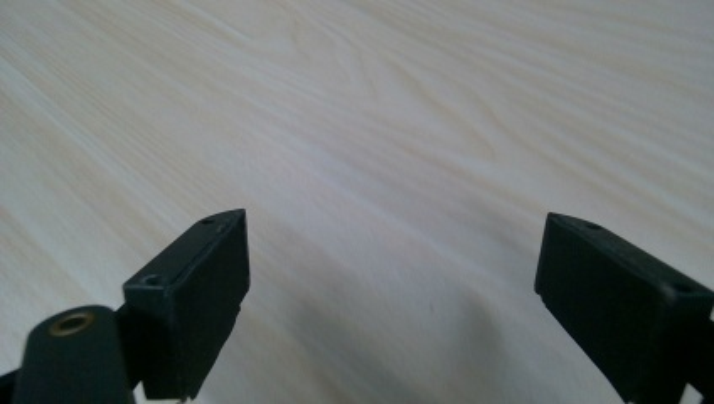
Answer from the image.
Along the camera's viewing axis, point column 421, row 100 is 16.4 cm out.
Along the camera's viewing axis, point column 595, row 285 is 7.5 cm out.
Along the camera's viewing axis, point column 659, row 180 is 14.6 cm out.
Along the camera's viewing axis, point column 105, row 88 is 16.5 cm out.
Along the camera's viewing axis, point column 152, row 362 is 6.3 cm out.
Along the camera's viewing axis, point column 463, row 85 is 16.9 cm out.
